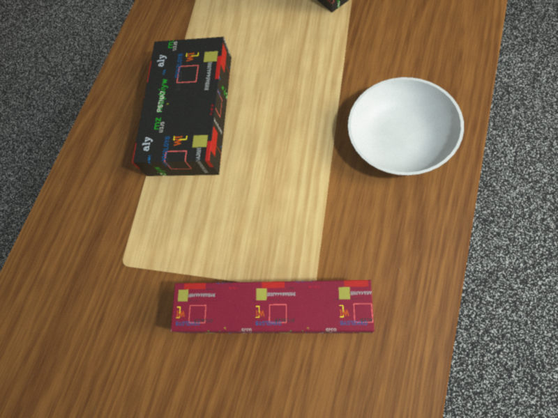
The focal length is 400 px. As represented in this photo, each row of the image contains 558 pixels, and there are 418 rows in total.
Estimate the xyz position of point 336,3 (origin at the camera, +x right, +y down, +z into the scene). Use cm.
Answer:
(7.5, -26.8, 52.5)

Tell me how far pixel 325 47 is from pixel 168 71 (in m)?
0.200

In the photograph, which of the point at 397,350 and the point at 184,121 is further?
the point at 184,121

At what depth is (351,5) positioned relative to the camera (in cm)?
53.5

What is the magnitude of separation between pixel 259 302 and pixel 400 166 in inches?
8.30

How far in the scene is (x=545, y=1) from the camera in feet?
4.097

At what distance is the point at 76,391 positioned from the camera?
41.9 cm

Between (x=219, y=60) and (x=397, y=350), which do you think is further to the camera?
(x=219, y=60)

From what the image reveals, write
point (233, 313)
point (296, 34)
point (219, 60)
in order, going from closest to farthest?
point (233, 313) < point (219, 60) < point (296, 34)

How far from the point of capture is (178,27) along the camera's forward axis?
0.567m

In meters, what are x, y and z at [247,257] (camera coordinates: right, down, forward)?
(-0.035, 0.053, 0.439)

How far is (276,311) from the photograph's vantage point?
376mm

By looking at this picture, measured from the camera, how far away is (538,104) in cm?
113.9

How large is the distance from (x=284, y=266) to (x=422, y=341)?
0.153 metres

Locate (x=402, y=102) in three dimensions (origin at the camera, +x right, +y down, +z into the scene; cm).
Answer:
(14.3, -12.4, 46.7)

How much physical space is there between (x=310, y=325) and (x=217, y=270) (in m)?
0.126

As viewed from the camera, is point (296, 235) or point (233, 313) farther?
point (296, 235)

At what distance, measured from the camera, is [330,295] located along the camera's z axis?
374 millimetres

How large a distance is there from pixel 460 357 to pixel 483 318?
112 millimetres

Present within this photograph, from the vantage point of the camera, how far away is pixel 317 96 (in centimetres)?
49.4

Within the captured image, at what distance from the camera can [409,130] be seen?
1.503 feet

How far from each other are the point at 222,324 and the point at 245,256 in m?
0.085

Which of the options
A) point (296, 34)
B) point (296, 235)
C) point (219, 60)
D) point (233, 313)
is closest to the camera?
point (233, 313)
